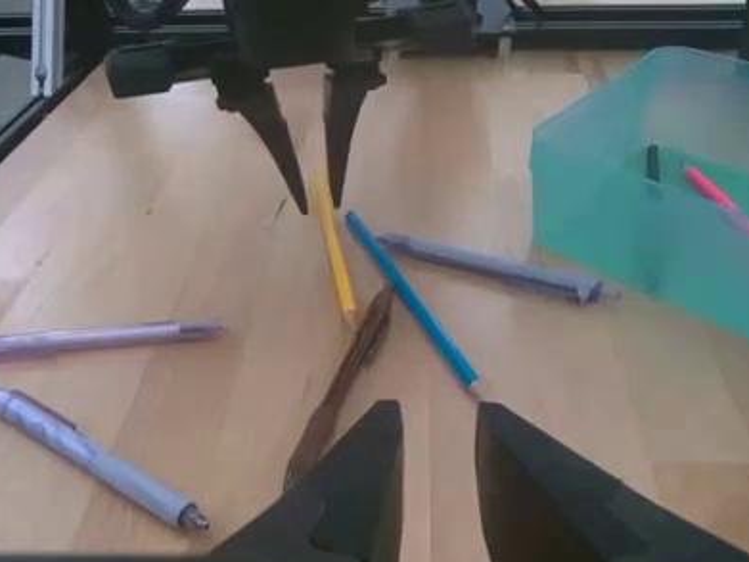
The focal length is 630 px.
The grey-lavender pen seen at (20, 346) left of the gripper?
yes
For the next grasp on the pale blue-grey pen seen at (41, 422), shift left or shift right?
left
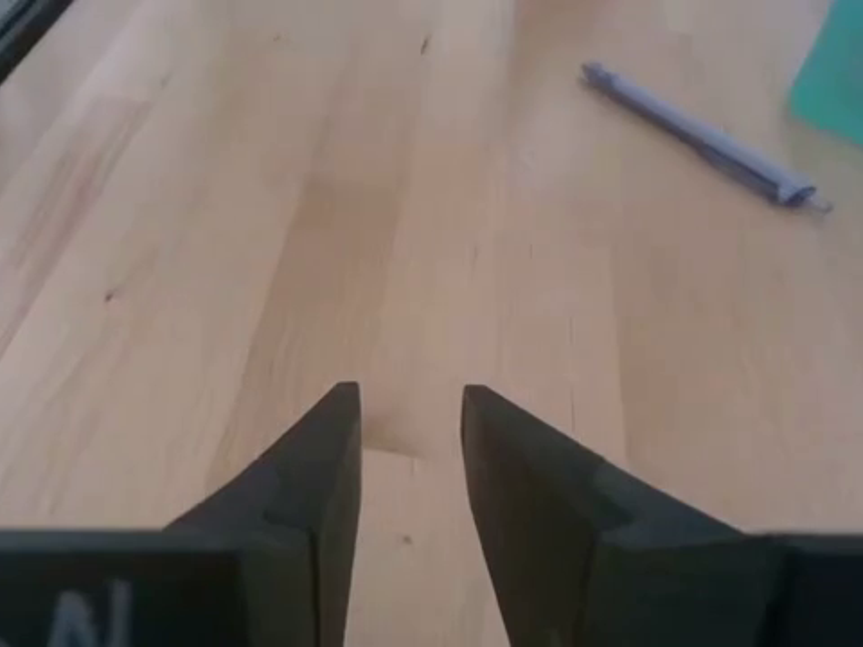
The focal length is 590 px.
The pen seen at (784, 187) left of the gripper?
no
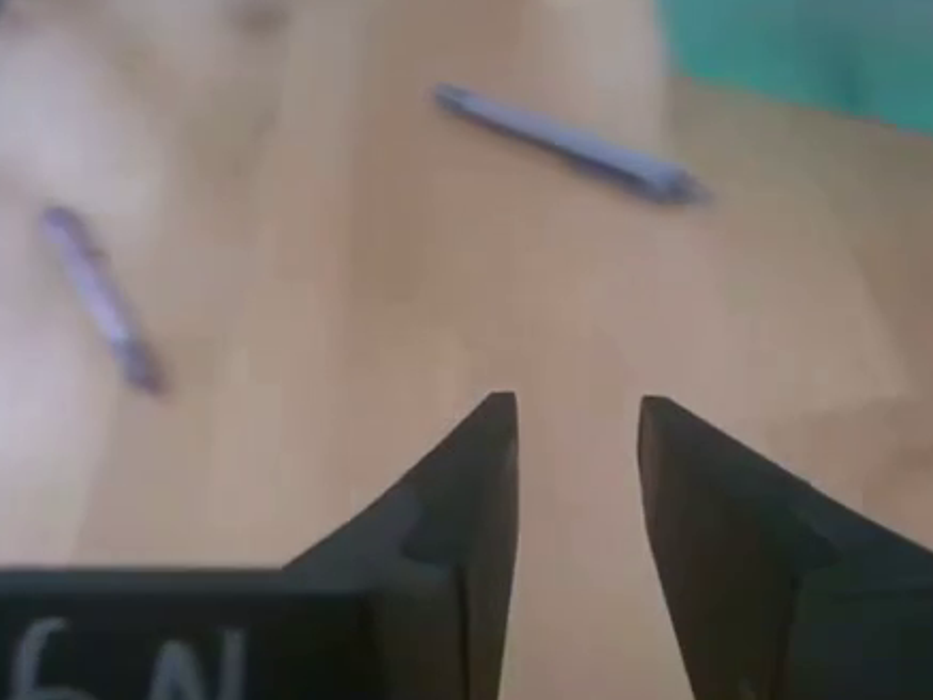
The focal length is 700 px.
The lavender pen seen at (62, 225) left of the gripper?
yes
